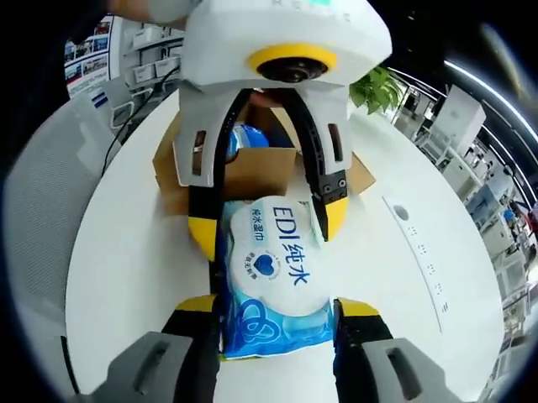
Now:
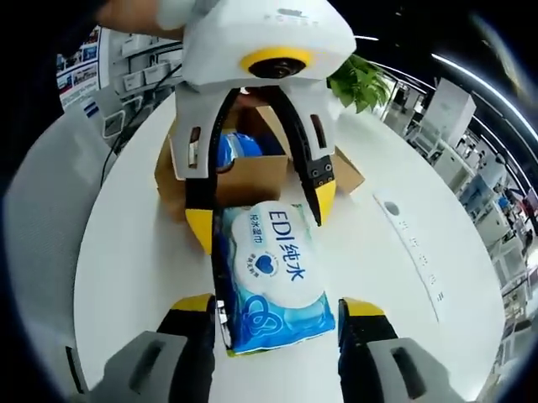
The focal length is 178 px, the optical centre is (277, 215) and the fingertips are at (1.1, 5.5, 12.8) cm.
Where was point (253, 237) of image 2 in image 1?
[254, 233]
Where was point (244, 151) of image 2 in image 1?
[250, 143]
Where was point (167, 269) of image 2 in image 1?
[165, 266]
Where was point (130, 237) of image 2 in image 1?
[127, 229]
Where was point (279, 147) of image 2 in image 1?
[288, 140]
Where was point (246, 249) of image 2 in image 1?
[245, 247]
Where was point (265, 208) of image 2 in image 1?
[269, 203]
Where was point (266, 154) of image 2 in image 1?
[273, 146]
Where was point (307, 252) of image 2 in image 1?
[312, 253]
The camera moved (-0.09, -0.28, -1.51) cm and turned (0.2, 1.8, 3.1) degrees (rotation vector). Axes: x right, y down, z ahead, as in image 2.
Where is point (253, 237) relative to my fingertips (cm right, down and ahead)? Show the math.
Same point in image 1: (254, 233)
Lens distortion: small
With the camera's turn undone = (254, 233) rotated by (-0.2, -1.8, -3.1) degrees = (249, 235)
Shift in x = 249 - 253 = -4 px, too small to triangulate
Estimated depth: about 14.9 cm
Right of the camera = (x - centre x) * depth / focal length = (253 - 277) * 14.9 / 178 = -2.0 cm
Down from the camera = (y - centre y) * depth / focal length = (237 - 215) * 14.9 / 178 = 1.8 cm
From the fingertips = (right, down, depth) - fingertips = (-2.0, 1.8, 14.9) - (1.1, 5.5, 12.8) = (-3.1, -3.7, 2.1) cm
Between the fingers? no
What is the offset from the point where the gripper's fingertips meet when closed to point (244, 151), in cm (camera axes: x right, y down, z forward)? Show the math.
Same point in image 1: (250, 143)
Lens distortion: small
With the camera's turn undone = (250, 143) rotated by (-0.2, -1.8, -3.1) degrees = (240, 145)
Shift in y = 145 - 151 = -6 px, too small to triangulate
Estimated depth: about 24.1 cm
Right of the camera: about -4.7 cm
Down from the camera: about -9.2 cm
From the fingertips = (right, down, depth) - fingertips = (-4.7, -9.2, 24.1) - (1.1, 5.5, 12.8) = (-5.8, -14.7, 11.3) cm
Between the fingers? no
